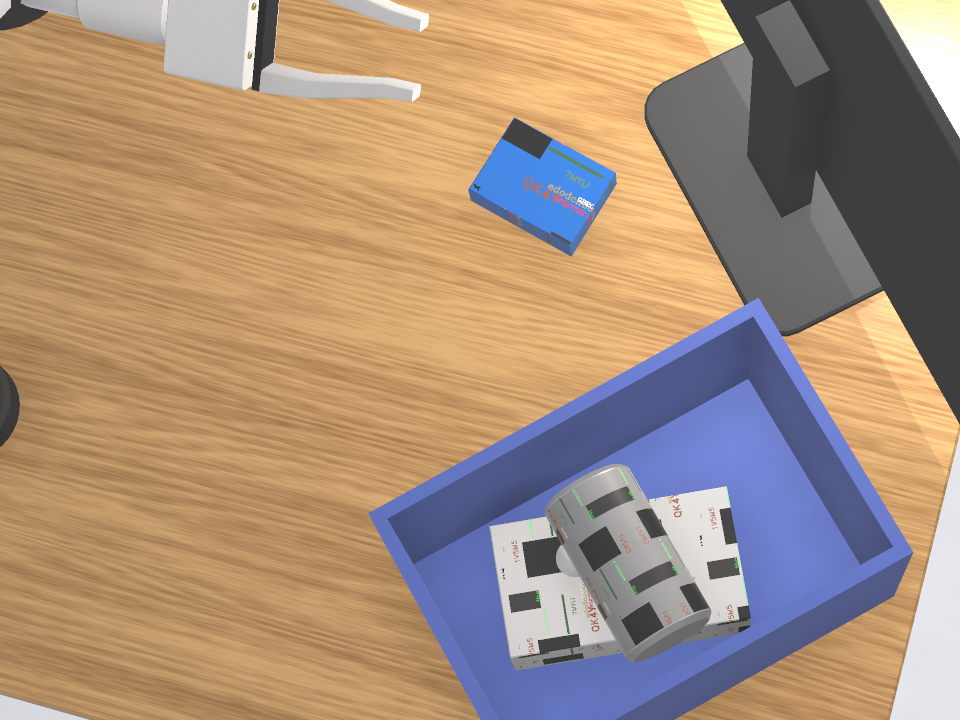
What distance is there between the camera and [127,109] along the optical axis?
6.536 ft

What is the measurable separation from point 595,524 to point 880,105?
348 mm

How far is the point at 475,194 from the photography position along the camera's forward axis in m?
1.925

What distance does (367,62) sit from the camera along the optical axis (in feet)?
6.517

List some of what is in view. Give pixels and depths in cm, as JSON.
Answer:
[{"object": "monitor", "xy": [822, 170], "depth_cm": 183.3}, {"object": "box", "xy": [542, 186], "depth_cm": 192.0}]

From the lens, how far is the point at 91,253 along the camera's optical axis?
1.964 m

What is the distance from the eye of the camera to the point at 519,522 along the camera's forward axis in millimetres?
1817

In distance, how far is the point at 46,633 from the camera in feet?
6.201

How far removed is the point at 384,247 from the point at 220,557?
0.264 m

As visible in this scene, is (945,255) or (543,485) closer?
(945,255)

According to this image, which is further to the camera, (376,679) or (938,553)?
(938,553)

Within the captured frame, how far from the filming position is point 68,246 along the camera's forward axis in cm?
196.7

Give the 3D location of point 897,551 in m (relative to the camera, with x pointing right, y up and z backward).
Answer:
(0.273, -0.125, -1.685)

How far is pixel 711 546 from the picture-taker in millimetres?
1801

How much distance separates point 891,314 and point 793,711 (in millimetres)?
303

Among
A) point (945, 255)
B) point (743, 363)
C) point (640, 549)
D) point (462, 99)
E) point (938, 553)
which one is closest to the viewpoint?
point (945, 255)

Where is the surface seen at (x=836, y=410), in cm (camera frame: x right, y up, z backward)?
(26.1, -3.7, -188.6)

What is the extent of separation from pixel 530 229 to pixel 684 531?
0.889 feet
